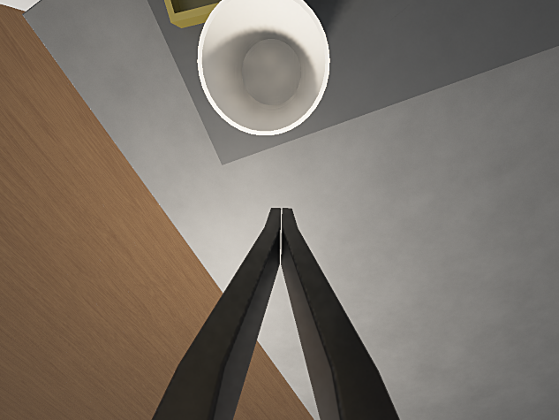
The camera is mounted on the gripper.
| depth of the surface at (313, 21) | 17.3 cm |
| distance camera to the surface at (2, 289) | 145.5 cm |
| camera depth of the cup located at (263, 63) | 25.7 cm |
| depth of the surface at (272, 414) | 184.2 cm |
